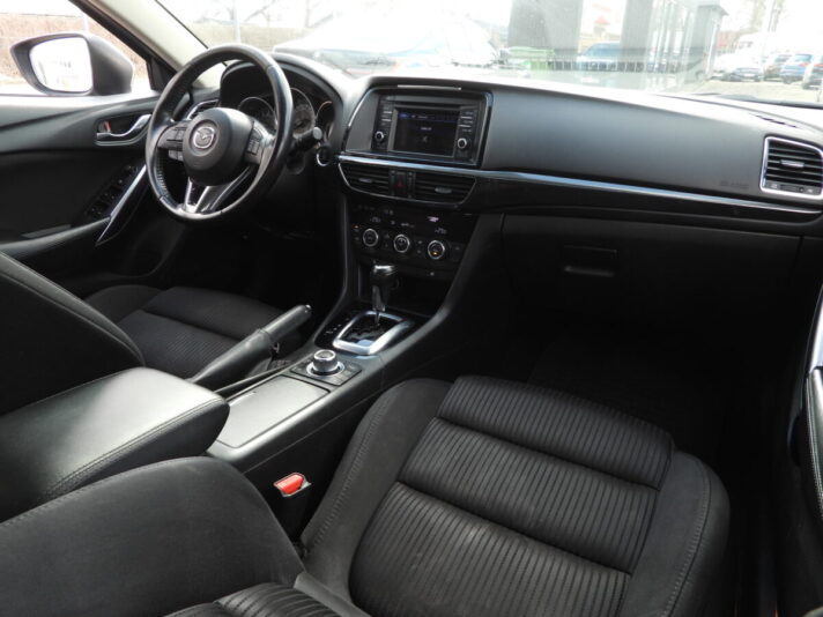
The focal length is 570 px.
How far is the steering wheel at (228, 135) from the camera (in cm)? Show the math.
Edges: (219, 45), (218, 219)
Actual size ≈ 35.2 cm
Size in the image = sqrt((219 - 218)^2 + (219 - 45)^2) = 174 px
Distance = focal length * actual size / size in the image = 570 * 35.2 / 174 = 115.3 cm
